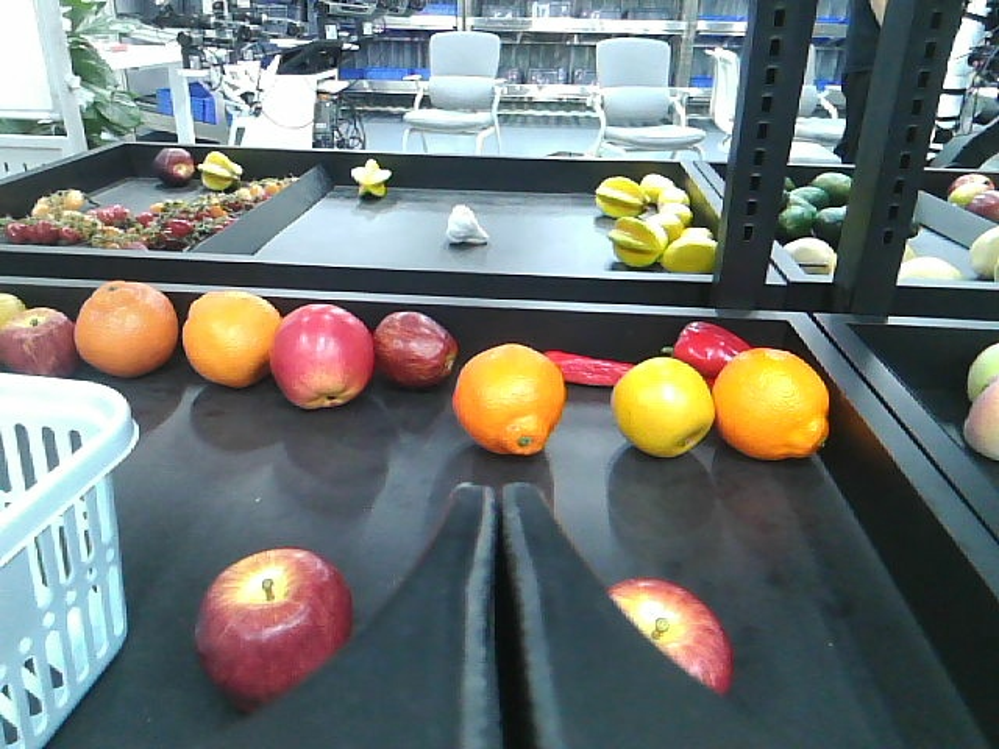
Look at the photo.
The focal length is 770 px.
To pick up the streaked apple at (x=323, y=347), how wide is it across in cm? Leave out the unit.
9
How far away from the viewer does the dark apple at (x=275, y=615) sit in cm? Leave out the unit.
38
Does the orange fruit at (x=508, y=401) have a width larger than 5 cm?
Yep.
